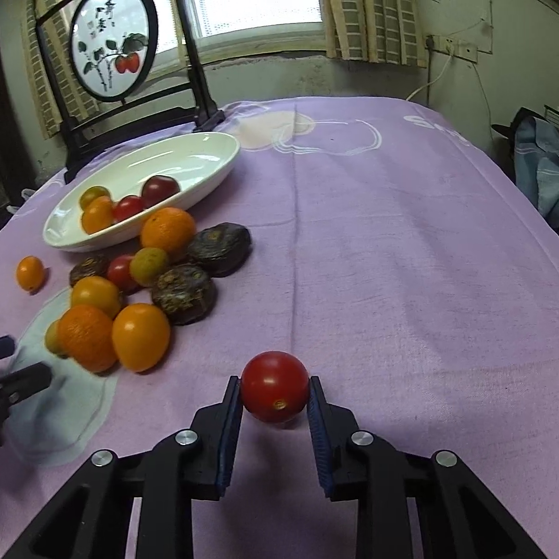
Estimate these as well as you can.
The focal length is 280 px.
Is the cherry tomato seen at column 274, row 384 narrower than 4.7 cm or not? yes
What is the depth of the cherry tomato seen at column 274, row 384 relative to the white dish seen at column 200, row 152, as seen from the camera: farther or closer? closer
Ignoring horizontal offset, is the cherry tomato seen at column 274, row 384 down or up from the white dish seen at column 200, row 152 in the frame? down
